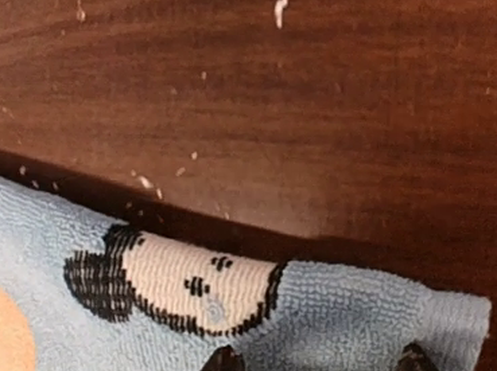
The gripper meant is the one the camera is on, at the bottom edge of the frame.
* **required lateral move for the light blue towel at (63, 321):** left
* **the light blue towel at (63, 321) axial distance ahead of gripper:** 2 centimetres
